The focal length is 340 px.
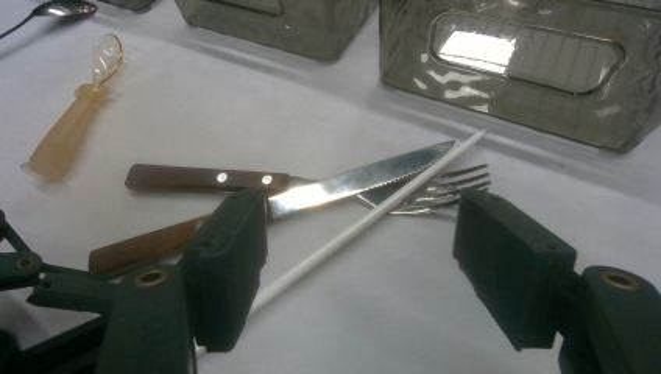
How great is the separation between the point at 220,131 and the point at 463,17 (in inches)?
6.20

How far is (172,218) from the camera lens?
0.19 metres

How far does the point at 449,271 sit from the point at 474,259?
79mm

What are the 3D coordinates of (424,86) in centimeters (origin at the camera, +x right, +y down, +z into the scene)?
(5.9, -6.3, 21.0)

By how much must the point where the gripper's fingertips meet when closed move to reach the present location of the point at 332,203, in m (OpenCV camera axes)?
(-0.007, 0.002, 0.074)

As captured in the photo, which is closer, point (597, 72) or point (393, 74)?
point (597, 72)

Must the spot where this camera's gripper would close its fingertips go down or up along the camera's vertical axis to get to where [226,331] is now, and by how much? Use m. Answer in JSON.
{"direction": "down", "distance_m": 0.024}

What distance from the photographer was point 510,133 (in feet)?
0.65

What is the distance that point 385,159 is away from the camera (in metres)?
0.20

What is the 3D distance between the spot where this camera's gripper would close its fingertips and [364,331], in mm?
70

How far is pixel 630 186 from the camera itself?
0.17m

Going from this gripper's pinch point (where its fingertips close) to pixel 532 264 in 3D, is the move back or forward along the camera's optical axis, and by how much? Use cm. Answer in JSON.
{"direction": "back", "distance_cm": 4.6}

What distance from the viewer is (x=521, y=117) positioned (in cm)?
19.4

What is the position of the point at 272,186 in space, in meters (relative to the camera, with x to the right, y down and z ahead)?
(-0.032, -0.001, 0.186)

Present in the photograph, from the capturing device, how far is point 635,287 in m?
0.06

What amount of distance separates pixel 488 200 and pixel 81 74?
32.1cm

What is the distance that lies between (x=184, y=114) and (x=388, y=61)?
0.14 meters

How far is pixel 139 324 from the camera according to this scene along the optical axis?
2.16 inches

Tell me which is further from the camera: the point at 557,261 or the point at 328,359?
the point at 328,359

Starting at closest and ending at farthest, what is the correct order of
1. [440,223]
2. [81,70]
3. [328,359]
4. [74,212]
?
1. [328,359]
2. [440,223]
3. [74,212]
4. [81,70]

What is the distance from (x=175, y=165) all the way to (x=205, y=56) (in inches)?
4.53

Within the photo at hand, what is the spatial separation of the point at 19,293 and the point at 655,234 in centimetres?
32.0

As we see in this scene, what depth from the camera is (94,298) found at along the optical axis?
0.14m

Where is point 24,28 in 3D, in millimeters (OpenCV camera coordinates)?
(-288, -149, 317)

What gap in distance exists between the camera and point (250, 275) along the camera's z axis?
83mm

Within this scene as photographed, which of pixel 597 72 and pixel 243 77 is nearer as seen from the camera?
pixel 597 72

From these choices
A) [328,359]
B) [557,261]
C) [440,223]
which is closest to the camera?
[557,261]
